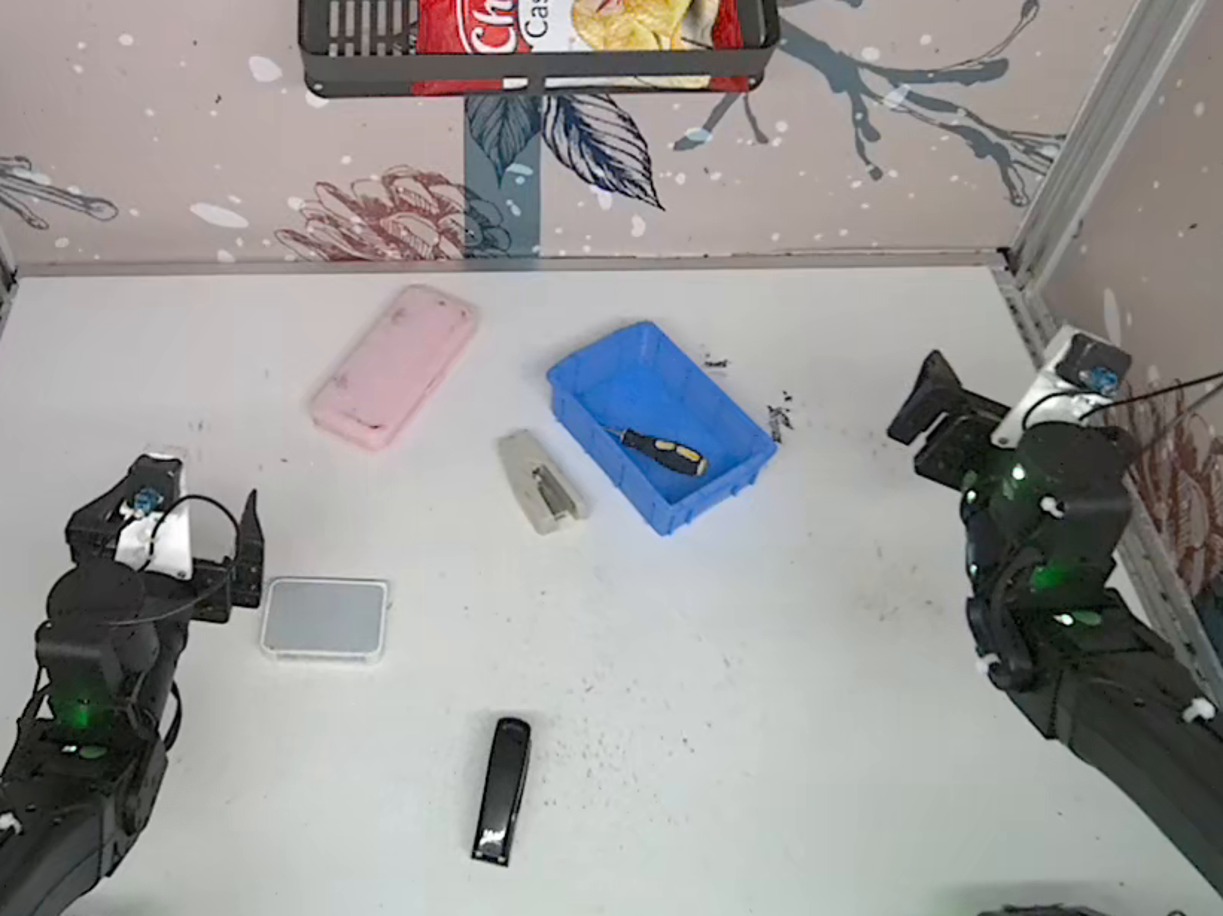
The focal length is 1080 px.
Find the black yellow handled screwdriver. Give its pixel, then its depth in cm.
(683, 458), 103.7 cm
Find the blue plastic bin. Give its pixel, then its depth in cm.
(638, 379), 112.3 cm
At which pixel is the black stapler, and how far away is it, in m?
(495, 833), 0.810 m
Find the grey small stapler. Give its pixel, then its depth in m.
(545, 499), 1.002 m
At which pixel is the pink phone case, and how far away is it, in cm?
(370, 393), 109.9 cm
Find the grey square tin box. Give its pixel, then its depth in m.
(304, 620), 0.942 m
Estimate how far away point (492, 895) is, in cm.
82.2
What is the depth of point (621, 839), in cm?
84.1
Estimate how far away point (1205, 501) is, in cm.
98.8
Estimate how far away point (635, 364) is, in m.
1.124
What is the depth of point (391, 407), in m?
1.073
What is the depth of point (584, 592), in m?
0.974
